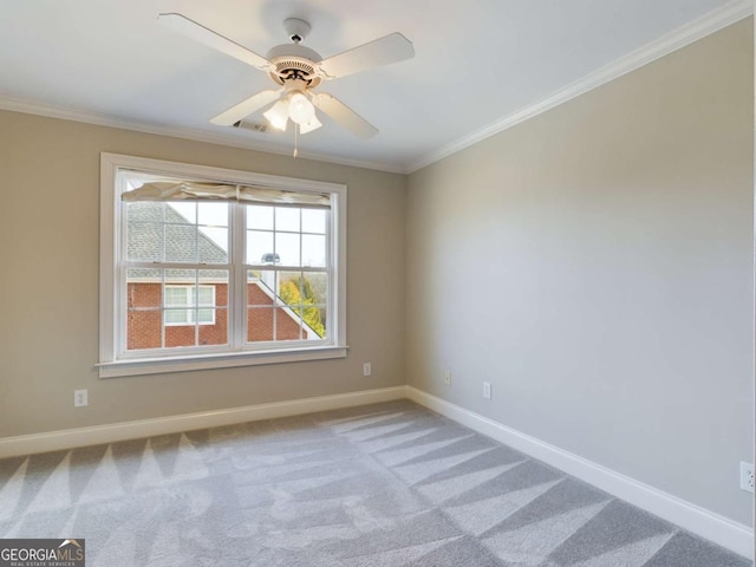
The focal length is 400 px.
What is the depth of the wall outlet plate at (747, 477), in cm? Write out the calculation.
Edges: (746, 462), (747, 491)
Actual size ≈ 12.9 cm
Apparent size = sqrt((747 - 746)^2 + (491 - 462)^2) = 29 px
Depth = focal length * actual size / apparent size = 400 * 12.9 / 29 = 177.9 cm
